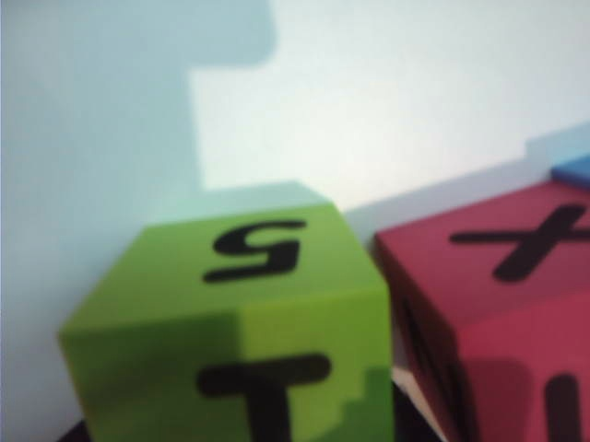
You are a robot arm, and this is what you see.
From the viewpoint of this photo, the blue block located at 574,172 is 4 inches away.
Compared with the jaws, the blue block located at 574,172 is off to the right.
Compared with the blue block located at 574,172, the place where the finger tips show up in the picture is lower.
